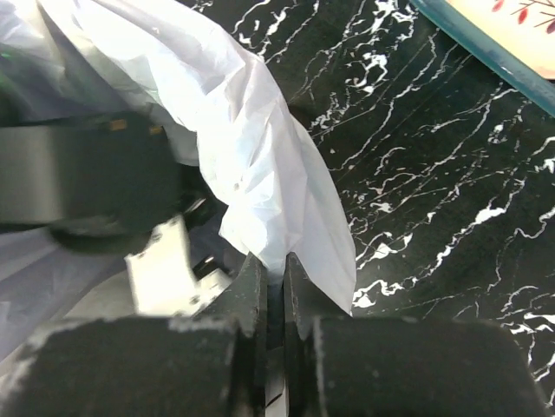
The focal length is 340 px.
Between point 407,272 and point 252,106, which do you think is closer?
point 252,106

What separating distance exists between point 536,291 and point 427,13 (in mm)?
282

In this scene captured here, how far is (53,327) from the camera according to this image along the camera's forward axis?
0.034 meters

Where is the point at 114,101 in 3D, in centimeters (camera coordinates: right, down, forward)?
(-9.5, -6.3, 19.2)

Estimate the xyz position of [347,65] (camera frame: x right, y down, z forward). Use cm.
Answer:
(7.0, -15.5, 35.9)

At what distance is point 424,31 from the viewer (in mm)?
335

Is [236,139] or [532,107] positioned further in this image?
[532,107]

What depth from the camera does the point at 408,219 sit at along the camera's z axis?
0.361 meters

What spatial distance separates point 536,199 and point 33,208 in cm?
39.5

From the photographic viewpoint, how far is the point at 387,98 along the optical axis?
1.154 feet

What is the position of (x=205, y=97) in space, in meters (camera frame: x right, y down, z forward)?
(-0.032, -0.048, 0.141)

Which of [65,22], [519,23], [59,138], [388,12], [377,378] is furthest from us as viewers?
[388,12]

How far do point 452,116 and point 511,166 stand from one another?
74 mm

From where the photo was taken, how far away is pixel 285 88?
380 mm

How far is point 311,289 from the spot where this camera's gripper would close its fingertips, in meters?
0.054

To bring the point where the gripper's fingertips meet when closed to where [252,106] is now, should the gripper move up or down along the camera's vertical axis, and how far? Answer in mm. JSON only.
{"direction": "up", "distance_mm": 63}

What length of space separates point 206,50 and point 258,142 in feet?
0.165

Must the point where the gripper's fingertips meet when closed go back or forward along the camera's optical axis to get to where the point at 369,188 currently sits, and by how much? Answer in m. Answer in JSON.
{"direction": "forward", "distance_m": 0.219}

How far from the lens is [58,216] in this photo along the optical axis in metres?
0.126

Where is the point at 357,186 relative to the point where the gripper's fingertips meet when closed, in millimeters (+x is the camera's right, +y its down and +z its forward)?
(86, -48, 222)

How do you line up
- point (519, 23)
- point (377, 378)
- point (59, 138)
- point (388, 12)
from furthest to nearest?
1. point (388, 12)
2. point (519, 23)
3. point (59, 138)
4. point (377, 378)

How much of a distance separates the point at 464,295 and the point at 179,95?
34.4cm

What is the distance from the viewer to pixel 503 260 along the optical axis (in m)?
0.340

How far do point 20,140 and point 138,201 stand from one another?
0.157ft

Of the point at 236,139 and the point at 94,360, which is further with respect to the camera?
the point at 236,139

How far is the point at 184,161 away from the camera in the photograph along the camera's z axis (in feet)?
0.575

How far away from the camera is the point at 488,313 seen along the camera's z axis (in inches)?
13.74
